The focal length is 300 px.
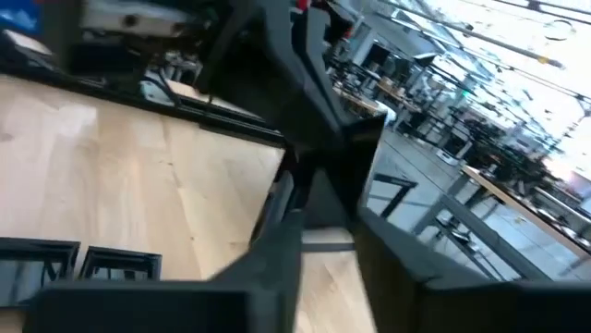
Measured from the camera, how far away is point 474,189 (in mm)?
2633

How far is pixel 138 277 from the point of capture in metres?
0.273

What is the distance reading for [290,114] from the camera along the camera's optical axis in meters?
0.154

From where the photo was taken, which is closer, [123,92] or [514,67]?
[123,92]

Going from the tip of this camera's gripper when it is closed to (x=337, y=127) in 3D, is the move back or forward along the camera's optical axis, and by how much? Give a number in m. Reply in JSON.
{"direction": "forward", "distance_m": 0.043}

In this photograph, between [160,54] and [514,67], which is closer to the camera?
[160,54]

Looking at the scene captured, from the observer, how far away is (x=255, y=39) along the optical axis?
143 millimetres

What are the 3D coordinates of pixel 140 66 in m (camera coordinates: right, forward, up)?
(-0.076, 0.145, 0.050)

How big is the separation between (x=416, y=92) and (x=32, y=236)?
518.4 cm

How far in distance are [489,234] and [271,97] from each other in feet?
8.724

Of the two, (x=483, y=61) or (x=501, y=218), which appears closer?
(x=501, y=218)

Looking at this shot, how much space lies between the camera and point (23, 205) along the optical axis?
281 mm

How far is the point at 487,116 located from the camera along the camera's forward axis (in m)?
4.436

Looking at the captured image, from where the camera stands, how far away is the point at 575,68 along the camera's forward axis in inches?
145.81

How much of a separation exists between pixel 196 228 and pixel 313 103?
28.0cm

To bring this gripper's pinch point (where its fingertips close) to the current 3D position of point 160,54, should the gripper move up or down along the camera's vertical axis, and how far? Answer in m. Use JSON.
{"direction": "up", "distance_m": 0.075}

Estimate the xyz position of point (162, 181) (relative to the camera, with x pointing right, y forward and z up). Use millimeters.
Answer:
(-184, 407, -19)

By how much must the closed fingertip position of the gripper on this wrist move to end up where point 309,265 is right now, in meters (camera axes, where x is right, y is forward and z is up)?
(0.008, 0.313, -0.118)

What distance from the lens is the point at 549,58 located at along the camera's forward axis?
388.2cm

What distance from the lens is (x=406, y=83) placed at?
4789 mm

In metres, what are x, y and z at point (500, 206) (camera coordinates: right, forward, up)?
(1.853, 2.693, -0.351)

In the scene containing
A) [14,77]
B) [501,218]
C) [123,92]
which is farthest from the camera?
[501,218]

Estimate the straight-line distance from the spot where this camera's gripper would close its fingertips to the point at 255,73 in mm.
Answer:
87

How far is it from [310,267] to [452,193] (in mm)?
2526

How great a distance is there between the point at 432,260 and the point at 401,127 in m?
5.338

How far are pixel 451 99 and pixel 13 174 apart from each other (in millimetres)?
5271

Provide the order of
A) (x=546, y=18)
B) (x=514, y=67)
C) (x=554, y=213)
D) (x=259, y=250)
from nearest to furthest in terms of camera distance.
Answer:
(x=259, y=250) < (x=554, y=213) < (x=546, y=18) < (x=514, y=67)
